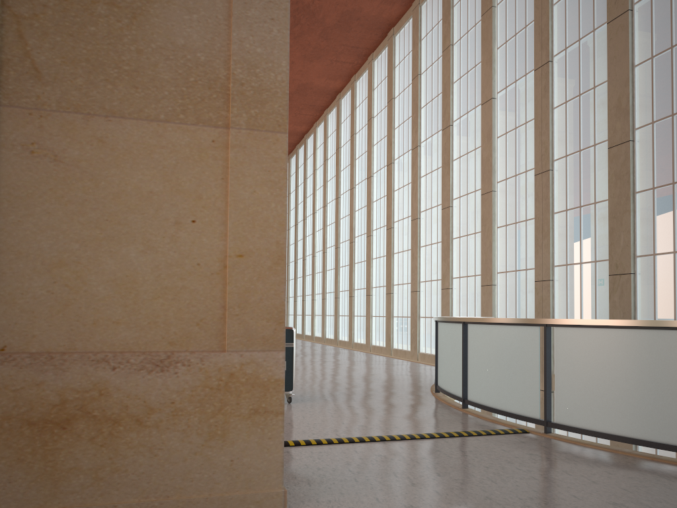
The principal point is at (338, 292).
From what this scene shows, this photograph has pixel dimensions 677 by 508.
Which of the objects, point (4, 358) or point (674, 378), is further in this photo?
point (674, 378)

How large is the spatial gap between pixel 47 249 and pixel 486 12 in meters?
21.8

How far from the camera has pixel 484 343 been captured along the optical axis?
34.3 ft

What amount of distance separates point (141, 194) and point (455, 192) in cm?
2103

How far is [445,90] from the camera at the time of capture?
1005 inches

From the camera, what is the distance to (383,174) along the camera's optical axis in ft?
108

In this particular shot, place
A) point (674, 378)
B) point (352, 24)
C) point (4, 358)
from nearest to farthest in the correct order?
point (4, 358)
point (674, 378)
point (352, 24)

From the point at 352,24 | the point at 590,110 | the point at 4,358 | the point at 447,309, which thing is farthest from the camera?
the point at 352,24

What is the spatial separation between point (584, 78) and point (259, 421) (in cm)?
1619

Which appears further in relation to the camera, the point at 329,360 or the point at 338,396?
the point at 329,360

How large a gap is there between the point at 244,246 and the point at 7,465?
269cm

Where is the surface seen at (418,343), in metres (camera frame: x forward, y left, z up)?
(27.85, -3.82, -2.44)

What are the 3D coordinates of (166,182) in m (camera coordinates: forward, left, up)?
(5.27, 1.54, 0.99)

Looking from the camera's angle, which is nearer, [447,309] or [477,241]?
[477,241]

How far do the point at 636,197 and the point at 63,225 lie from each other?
14.6 metres

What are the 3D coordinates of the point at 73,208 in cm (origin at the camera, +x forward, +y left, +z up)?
(504, 228, 73)

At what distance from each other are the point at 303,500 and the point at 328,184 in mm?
39463

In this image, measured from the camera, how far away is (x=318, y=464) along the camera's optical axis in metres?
7.05

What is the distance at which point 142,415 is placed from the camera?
5.11 m

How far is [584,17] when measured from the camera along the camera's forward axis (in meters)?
17.4

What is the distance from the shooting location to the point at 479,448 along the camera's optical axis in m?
7.94

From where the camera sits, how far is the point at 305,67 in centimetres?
3684

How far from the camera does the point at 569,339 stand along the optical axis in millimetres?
8587
